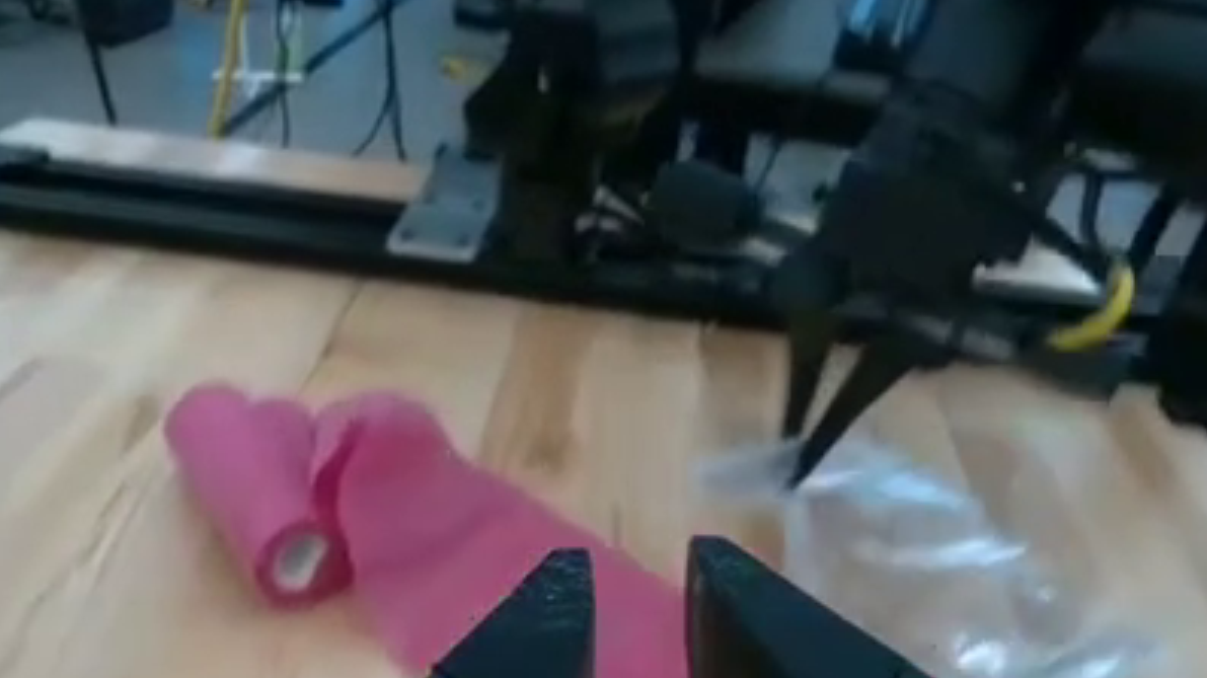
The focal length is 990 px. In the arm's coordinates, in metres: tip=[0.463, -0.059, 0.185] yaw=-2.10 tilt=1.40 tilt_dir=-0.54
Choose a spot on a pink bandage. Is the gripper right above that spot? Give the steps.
Pink bandage: pixel (442, 536)
Going straight down, the gripper lands: below the image
Offset right in the image ~ -0.040 m
Offset up in the image ~ 0.214 m
Image right, in the arm's axes = (cos(yaw), sin(yaw)) = (cos(-2.10), sin(-2.10)) = (-0.505, -0.863)
Image up, in the arm's axes = (-sin(yaw), cos(yaw)) = (0.863, -0.505)
Move = offset right * image right + offset up * image up = -0.040 * (-0.505, -0.863) + 0.214 * (0.863, -0.505) = (0.205, -0.074) m
Goal = tip + move = (0.463, -0.059) + (0.205, -0.074) = (0.668, -0.133) m
Distance to move = sqrt(0.205**2 + (-0.074)**2) = 0.218 m
Lined up (within 0.02 m)? 0.218 >= 0.02, so no
